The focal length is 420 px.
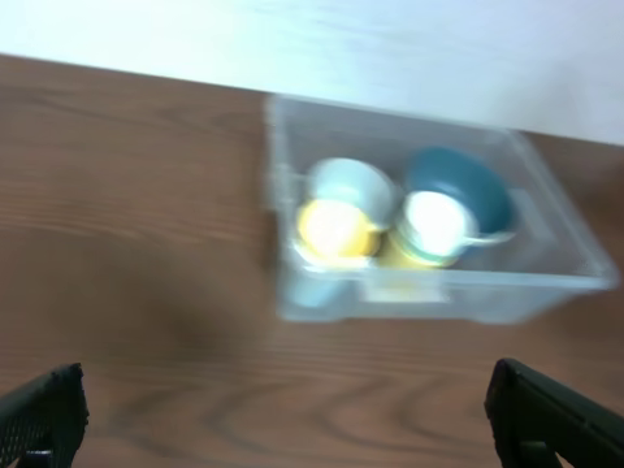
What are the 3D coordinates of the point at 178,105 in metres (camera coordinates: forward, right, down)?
(0.680, -0.220, -0.211)

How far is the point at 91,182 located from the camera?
53.8 centimetres

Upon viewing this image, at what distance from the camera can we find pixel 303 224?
42.9cm

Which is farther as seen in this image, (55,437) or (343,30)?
(343,30)

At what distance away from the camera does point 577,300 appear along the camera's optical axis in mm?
656

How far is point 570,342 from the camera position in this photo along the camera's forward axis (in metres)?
0.600

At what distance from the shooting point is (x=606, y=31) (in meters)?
0.758

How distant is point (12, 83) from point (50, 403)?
72.0cm

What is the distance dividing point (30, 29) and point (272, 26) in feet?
1.217

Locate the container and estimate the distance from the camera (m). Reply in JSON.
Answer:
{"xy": [432, 293], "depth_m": 0.492}

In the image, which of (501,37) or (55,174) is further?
(501,37)

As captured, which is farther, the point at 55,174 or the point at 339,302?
the point at 55,174

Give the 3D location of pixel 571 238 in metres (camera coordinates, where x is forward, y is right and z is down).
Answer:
(0.547, 0.321, 0.006)

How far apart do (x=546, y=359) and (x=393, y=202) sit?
0.285 meters

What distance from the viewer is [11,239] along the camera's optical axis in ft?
1.502

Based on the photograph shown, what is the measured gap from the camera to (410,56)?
0.738 meters

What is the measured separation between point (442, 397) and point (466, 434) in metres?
0.044

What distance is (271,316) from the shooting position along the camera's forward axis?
0.496 m
